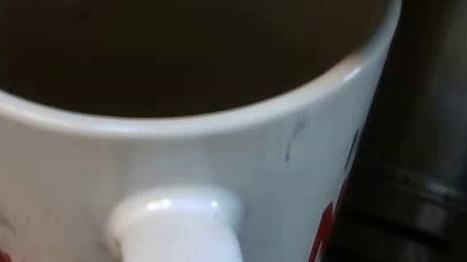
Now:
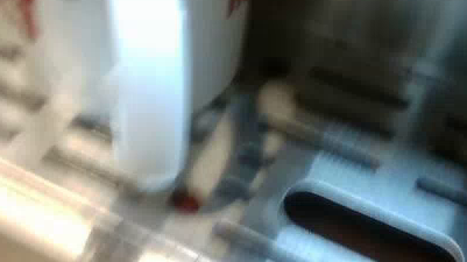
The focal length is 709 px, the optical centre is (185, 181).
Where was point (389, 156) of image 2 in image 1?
out of view
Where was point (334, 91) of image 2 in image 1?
[355, 237]
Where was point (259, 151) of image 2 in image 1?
out of view
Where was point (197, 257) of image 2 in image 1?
out of view
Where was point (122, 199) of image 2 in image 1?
out of view
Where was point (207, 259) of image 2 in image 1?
out of view
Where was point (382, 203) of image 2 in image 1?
out of view
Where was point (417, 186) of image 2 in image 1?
out of view
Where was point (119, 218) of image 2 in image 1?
out of view
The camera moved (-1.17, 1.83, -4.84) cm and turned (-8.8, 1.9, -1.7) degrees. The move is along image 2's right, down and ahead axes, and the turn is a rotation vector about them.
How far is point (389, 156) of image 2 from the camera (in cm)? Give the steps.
Same point in image 1: out of view, so can't triangulate
Estimated depth ~ 24.4 cm
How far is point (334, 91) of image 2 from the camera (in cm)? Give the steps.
Same point in image 1: (355, 237)
Lens distortion: small
With the camera's turn undone = (355, 237) rotated by (8.8, -1.9, 1.7) degrees = (330, 133)
Parallax in y = 133 - 91 = 42 px
Pixels from centre = 133 - 181 = -48 px
Depth = (focal length * move down - pixels from centre * move ahead) / parallax = (709 * 1.83 - (-48) * (-4.84)) / 42 = (1297.47 - 232.32) / 42 = 1065.15 / 42 = 25.4 cm
